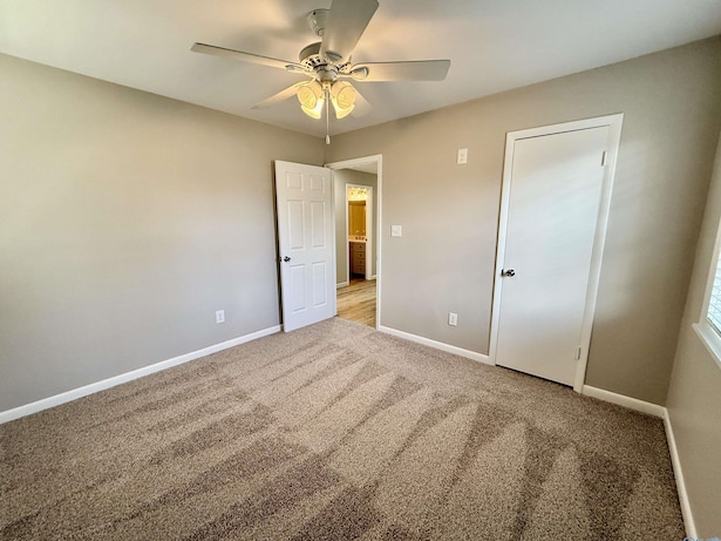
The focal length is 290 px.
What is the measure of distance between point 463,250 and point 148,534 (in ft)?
9.05

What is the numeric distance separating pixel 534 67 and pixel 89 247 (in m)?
3.40

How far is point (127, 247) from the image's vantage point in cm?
232

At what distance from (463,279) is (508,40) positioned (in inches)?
70.5

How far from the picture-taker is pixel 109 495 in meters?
1.40

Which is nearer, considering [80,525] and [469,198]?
[80,525]

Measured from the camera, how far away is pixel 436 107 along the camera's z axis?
8.95 feet

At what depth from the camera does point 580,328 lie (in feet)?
7.40

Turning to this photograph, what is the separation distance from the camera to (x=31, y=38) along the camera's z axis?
5.32 ft

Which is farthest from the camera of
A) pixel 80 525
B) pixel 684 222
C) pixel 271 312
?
pixel 271 312

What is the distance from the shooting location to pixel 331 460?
1617 millimetres

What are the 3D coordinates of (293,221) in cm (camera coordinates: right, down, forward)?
(-78, -57, 340)

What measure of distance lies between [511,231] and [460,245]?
0.46m

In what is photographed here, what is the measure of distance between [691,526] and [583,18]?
2.38 m

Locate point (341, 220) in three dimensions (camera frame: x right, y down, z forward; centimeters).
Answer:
(-37, -96, 562)

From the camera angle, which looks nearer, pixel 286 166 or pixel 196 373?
pixel 196 373

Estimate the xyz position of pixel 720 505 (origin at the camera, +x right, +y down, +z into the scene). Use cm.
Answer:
(130, 85, 108)

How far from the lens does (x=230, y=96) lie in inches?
96.0

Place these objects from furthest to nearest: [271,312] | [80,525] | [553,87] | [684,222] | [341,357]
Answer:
[271,312]
[341,357]
[553,87]
[684,222]
[80,525]

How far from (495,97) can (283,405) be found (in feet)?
9.60

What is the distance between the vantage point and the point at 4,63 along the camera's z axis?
1.76 meters

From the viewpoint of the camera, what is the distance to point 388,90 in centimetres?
234

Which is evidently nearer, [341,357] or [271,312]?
[341,357]
